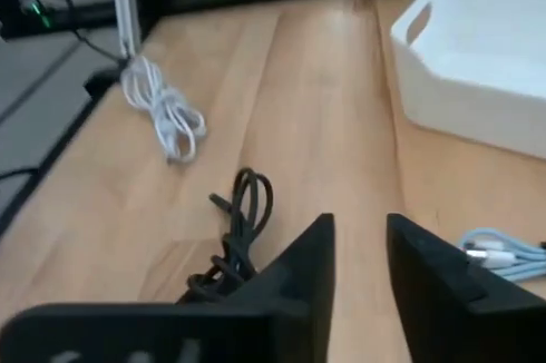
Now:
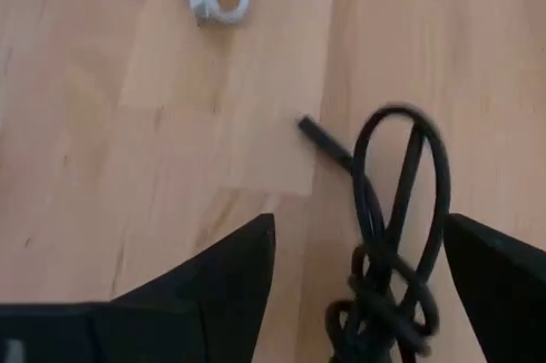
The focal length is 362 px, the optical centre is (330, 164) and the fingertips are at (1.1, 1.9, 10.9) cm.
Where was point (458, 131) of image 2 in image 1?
[312, 193]
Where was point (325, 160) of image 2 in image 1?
[223, 214]
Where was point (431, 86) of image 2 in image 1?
[298, 172]
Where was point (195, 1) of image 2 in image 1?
[167, 153]
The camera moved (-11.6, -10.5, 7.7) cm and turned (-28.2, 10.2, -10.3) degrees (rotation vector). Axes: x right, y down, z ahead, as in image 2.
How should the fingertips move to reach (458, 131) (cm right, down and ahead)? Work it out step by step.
Same point in image 1: (312, 193)
Lens distortion: small
Corrected for the turn = (312, 193) rotated by (28.2, -10.2, 10.3) degrees = (252, -6)
Disparity in x = 252 - 458 = -206 px
Pixels from centre = 252 - 330 = -78 px
Depth = (focal length * move right - pixels from centre * move ahead) / disparity = (362 * (-11.6) - (-78) * 7.7) / (-206) = (-4199.2 - (-600.6)) / (-206) = -3598.6 / (-206) = 17.5 cm
Right of the camera = (x - centre x) * depth / focal length = (458 - 330) * 17.5 / 362 = 6.2 cm
Down from the camera = (y - centre y) * depth / focal length = (131 - 164) * 17.5 / 362 = -1.6 cm
From the fingertips = (right, down, depth) - fingertips = (6.2, -1.6, 17.5) - (1.1, 1.9, 10.9) = (5.1, -3.5, 6.6) cm
Would closing now pinch that exact spot? no
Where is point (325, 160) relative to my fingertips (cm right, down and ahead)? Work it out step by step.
Same point in image 1: (223, 214)
Lens distortion: small
Corrected for the turn = (223, 214) rotated by (28.2, -10.2, 10.3) degrees = (145, -4)
Disparity in x = 145 - 325 = -180 px
Pixels from centre = 145 - 330 = -185 px
Depth = (focal length * move right - pixels from centre * move ahead) / disparity = (362 * (-11.6) - (-185) * 7.7) / (-180) = (-4199.2 - (-1424.5)) / (-180) = -2774.7 / (-180) = 15.4 cm
Right of the camera = (x - centre x) * depth / focal length = (325 - 330) * 15.4 / 362 = -0.2 cm
Down from the camera = (y - centre y) * depth / focal length = (160 - 164) * 15.4 / 362 = -0.2 cm
From the fingertips = (right, down, depth) - fingertips = (-0.2, -0.2, 15.4) - (1.1, 1.9, 10.9) = (-1.3, -2.1, 4.5) cm
Would closing now pinch that exact spot? no
